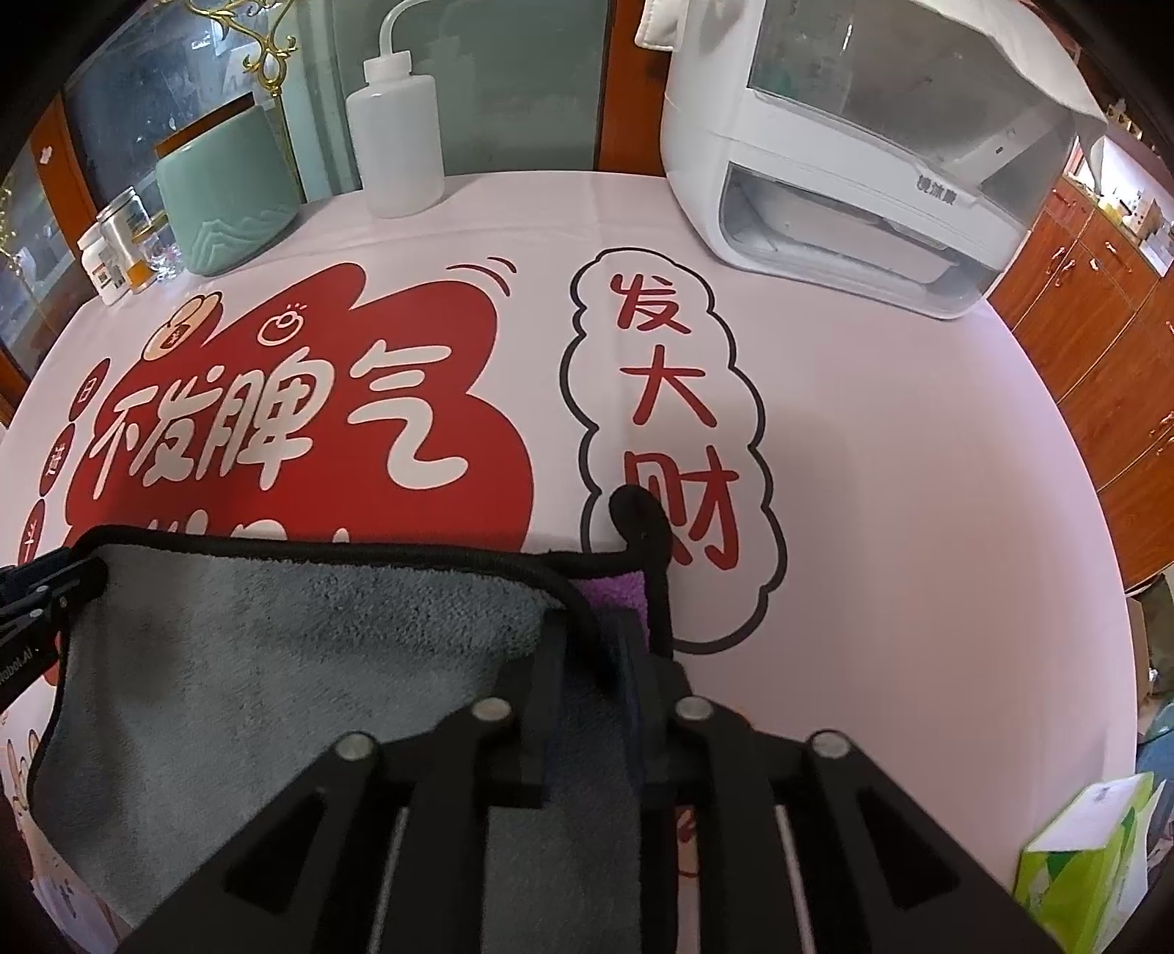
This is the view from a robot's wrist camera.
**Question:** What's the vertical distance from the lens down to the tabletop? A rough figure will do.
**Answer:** 14 centimetres

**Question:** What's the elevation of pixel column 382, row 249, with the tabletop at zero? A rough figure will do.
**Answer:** 0 centimetres

